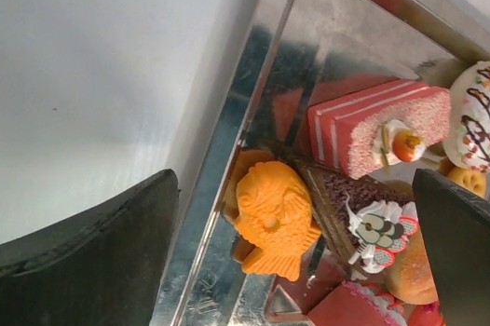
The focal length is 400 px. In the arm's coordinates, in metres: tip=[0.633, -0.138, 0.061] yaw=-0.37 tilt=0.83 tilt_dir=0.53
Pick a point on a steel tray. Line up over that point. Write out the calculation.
Steel tray: at (354, 25)
Spot straight below the gripper: (247, 151)
Offset right in the image ≈ 0.059 m
Offset up in the image ≈ 0.054 m
Image right, in the arm's axes = (cos(yaw), sin(yaw)) = (cos(-0.37), sin(-0.37)) = (0.932, -0.362)
Image up, in the arm's axes = (-sin(yaw), cos(yaw)) = (0.362, 0.932)
Move = offset right × image right + offset up × image up = 0.059 × (0.932, -0.362) + 0.054 × (0.362, 0.932) = (0.075, 0.029) m
Goal = tip + move = (0.633, -0.138) + (0.075, 0.029) = (0.708, -0.109) m
Distance to move = √(0.075² + 0.029²) = 0.080 m
Lined up already (within 0.02 m)? 0.080 ≥ 0.02, so no
